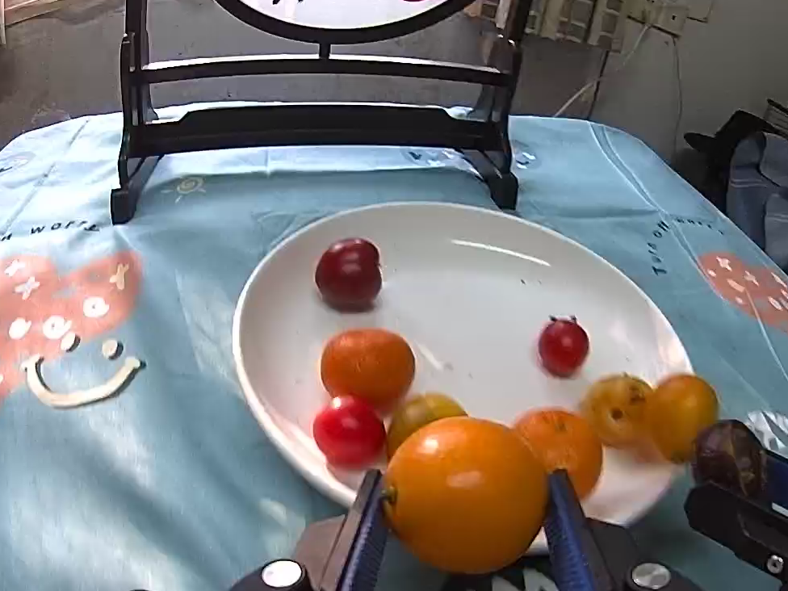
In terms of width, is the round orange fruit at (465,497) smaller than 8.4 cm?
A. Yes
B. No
A

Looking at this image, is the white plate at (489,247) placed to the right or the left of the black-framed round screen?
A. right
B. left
A

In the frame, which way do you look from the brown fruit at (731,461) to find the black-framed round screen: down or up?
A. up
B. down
A

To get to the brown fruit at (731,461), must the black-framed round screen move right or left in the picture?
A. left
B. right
B

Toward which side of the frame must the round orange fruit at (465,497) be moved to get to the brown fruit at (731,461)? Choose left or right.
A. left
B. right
B

